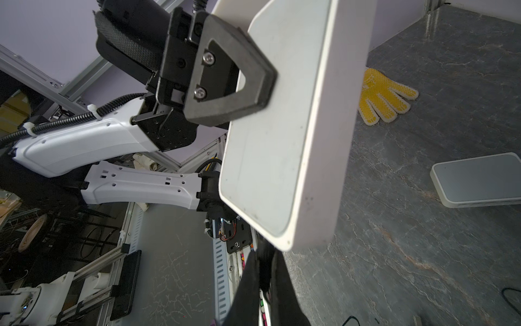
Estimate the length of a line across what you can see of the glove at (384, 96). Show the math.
Physical size ~ 13.3 cm
Opposite edges: (370, 125), (393, 80)
Size in pixels = sqrt((393 - 370)**2 + (125 - 80)**2) = 51 px
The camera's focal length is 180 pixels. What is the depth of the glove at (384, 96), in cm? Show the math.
Distance = focal length * physical size / size in pixels = 180 * 13.3 / 51 = 46.9 cm
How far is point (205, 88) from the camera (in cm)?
12.4
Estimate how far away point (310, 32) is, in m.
0.067
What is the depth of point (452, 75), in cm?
40.9
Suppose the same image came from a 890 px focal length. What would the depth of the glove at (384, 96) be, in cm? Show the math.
Distance = focal length * physical size / size in pixels = 890 * 13.3 / 51 = 232.1 cm
